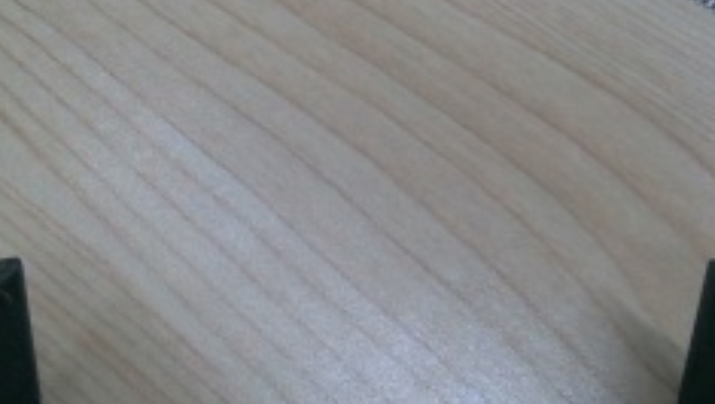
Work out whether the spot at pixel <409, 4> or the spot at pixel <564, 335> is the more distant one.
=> spot at pixel <409, 4>
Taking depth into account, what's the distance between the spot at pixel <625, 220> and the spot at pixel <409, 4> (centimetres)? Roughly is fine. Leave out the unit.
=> 6
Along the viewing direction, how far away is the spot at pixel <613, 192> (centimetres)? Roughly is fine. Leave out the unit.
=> 12
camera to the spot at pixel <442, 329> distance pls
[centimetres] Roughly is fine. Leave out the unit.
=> 10
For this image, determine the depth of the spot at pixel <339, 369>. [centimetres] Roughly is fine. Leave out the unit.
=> 10
